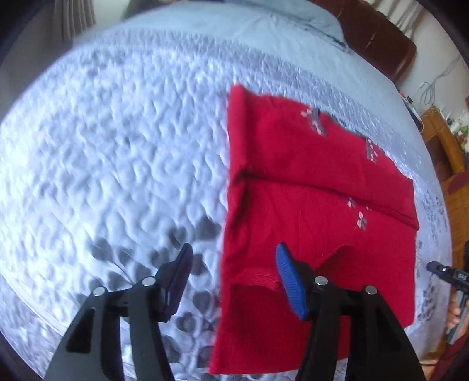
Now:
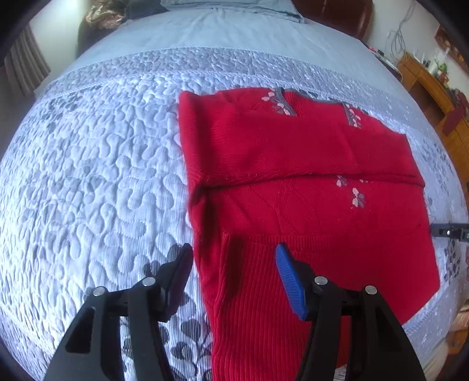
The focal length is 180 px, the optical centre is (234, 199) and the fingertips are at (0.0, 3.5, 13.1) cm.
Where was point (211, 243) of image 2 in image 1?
[240, 223]
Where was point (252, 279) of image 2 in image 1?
[268, 265]
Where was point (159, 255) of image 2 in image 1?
[188, 222]
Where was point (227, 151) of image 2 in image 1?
[268, 149]
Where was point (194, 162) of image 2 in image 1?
[239, 149]
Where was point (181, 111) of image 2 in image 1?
[231, 101]
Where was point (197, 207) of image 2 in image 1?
[237, 188]
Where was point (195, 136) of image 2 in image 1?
[243, 127]
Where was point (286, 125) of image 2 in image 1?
[317, 141]
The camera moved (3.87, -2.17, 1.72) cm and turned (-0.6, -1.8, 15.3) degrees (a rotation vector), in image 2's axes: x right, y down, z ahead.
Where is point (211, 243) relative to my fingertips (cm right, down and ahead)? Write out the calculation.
Same point in image 1: (240, 223)
Lens distortion: small
Without the rotation = (240, 223) rotated by (0.6, 1.8, -15.3) degrees = (251, 218)
Shift in x = 251 − 211 = 40 px
Pixels from centre = 251 − 234 = 17 px
Depth = (focal length × move right − pixels from centre × move ahead) / shift = (180 × 3.87 − 17 × 1.72) / 40 = (696.6 − 29.24) / 40 = 667.36 / 40 = 16.7 cm
Right of the camera = (x − centre x) × depth / focal length = (211 − 234) × 16.7 / 180 = -2.1 cm
Down from the camera = (y − centre y) × depth / focal length = (243 − 199) × 16.7 / 180 = 4.1 cm
Offset = (right, down, depth) − fingertips = (-2.1, 4.1, 16.7) − (0.0, 3.5, 13.1) = (-2.1, 0.6, 3.6) cm
If I closed now, would that point be between the fingertips? no
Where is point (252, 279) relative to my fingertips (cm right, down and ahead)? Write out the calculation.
Same point in image 1: (268, 265)
Lens distortion: small
Without the rotation = (268, 265) rotated by (0.6, 1.8, -15.3) degrees = (290, 251)
Shift in x = 290 − 252 = 38 px
Pixels from centre = 290 − 234 = 56 px
Depth = (focal length × move right − pixels from centre × move ahead) / shift = (180 × 3.87 − 56 × 1.72) / 38 = (696.6 − 96.32) / 38 = 600.28 / 38 = 15.8 cm
Right of the camera ≈ 1.7 cm
Down from the camera ≈ 7.6 cm
Offset = (right, down, depth) − fingertips = (1.7, 7.6, 15.8) − (0.0, 3.5, 13.1) = (1.7, 4.1, 2.7) cm
If I closed now, would that point be between the fingertips? no
